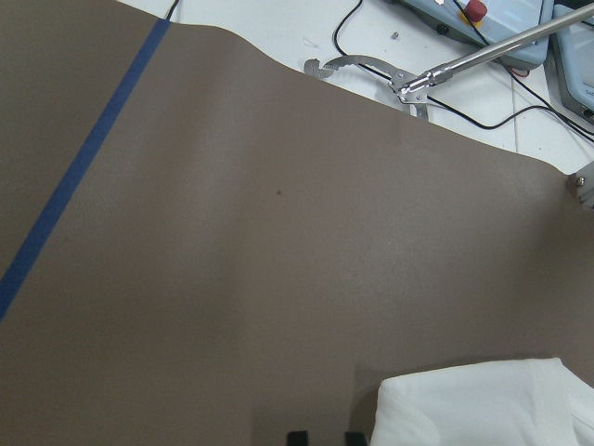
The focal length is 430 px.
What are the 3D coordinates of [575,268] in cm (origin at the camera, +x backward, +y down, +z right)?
(-33.7, 3.4, 21.8)

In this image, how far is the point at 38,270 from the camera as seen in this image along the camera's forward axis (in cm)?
22.6

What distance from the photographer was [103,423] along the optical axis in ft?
0.668

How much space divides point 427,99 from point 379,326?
342 millimetres

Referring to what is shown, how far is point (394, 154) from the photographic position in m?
0.337

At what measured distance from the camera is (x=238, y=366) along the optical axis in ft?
0.764

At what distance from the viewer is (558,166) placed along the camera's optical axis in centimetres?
56.2

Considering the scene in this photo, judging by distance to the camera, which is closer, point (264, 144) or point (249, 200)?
point (249, 200)

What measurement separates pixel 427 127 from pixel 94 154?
0.256 meters

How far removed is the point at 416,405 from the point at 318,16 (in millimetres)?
488

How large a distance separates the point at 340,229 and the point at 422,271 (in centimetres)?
6.4

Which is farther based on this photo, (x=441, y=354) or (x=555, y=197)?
(x=555, y=197)

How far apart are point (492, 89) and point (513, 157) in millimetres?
270

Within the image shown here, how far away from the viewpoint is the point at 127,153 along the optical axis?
27.1 centimetres

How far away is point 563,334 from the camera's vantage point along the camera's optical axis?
305 millimetres

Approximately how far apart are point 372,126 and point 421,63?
0.952ft

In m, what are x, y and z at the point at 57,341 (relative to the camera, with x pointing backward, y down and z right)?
(-0.213, 0.057, -0.119)

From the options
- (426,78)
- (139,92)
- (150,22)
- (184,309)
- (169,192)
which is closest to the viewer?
(184,309)

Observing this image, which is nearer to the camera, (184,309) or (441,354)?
(184,309)

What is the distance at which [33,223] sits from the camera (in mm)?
236

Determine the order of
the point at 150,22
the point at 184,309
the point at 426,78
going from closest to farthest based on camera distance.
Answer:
the point at 184,309
the point at 150,22
the point at 426,78

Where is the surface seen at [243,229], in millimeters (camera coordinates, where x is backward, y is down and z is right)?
(-271, 2, -34)

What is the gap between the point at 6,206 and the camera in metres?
0.236
